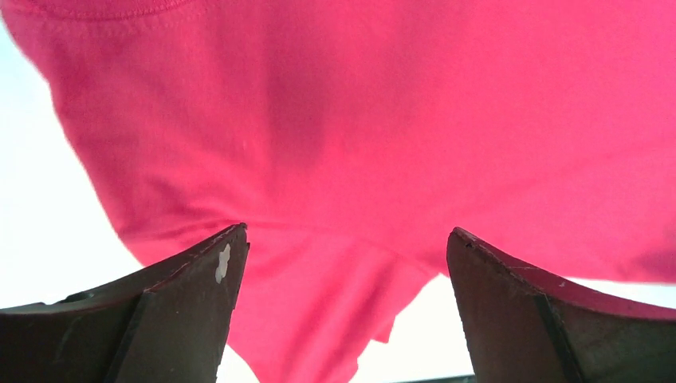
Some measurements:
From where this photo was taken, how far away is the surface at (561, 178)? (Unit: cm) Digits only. 24.9
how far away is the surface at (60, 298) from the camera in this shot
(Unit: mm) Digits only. 197
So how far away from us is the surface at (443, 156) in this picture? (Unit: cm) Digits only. 21.6
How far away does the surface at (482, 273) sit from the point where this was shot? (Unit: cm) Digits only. 10.9
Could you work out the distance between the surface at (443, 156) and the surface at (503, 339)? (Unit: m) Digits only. 0.137
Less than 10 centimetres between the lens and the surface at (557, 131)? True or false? false
